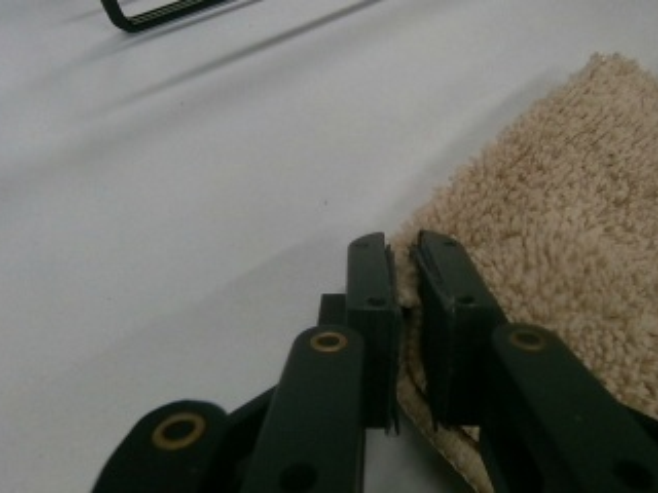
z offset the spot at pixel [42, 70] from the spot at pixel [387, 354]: 0.06 metres
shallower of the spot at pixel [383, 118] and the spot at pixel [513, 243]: The spot at pixel [513, 243]
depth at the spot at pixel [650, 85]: 0.12 metres
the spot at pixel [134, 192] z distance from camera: 0.12 metres
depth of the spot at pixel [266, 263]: 0.12 metres
